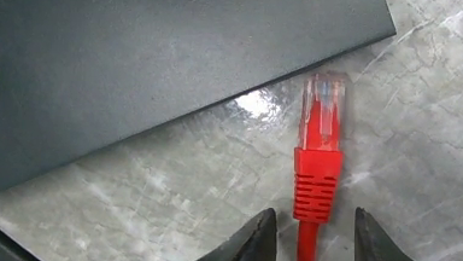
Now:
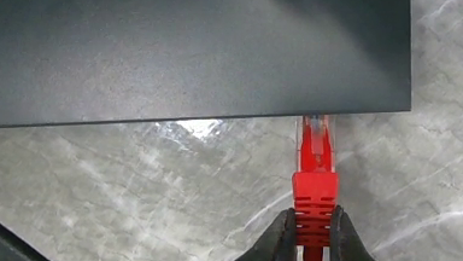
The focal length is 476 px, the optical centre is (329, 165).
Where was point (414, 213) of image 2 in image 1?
[440, 239]
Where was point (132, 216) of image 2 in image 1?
[142, 239]
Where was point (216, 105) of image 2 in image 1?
moved
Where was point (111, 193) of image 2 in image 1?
[121, 216]
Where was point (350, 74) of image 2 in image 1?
moved
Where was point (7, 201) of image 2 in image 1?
[24, 223]
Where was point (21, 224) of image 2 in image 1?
[38, 245]
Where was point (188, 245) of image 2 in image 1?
out of view
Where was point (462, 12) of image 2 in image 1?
out of view
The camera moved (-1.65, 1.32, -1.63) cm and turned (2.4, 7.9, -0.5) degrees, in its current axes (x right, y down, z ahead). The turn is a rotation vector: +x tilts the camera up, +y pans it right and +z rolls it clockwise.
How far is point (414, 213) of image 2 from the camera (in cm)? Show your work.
In image 1: (440, 239)
Lens distortion: small
Without the rotation = (440, 239) rotated by (-2.4, -7.9, 0.5) degrees = (372, 258)
Parallax in y = 258 − 213 = 45 px
Pixels from centre = 258 − 165 = 93 px
Depth = (focal length × move down − pixels from centre × move ahead) / parallax = (476 × 1.32 − 93 × (-1.63)) / 45 = (628.32 − (-151.59)) / 45 = 779.91 / 45 = 17.3 cm
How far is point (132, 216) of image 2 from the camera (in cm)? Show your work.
In image 1: (142, 239)
Lens distortion: small
Without the rotation = (142, 239) rotated by (-2.4, -7.9, 0.5) degrees = (59, 263)
Parallax in x = 59 − 132 = -73 px
Pixels from centre = 59 − 329 = -270 px
Depth = (focal length × move right − pixels from centre × move ahead) / parallax = (476 × (-1.65) − (-270) × (-1.63)) / (-73) = (-785.4 − 440.1) / (-73) = -1225.5 / (-73) = 16.8 cm
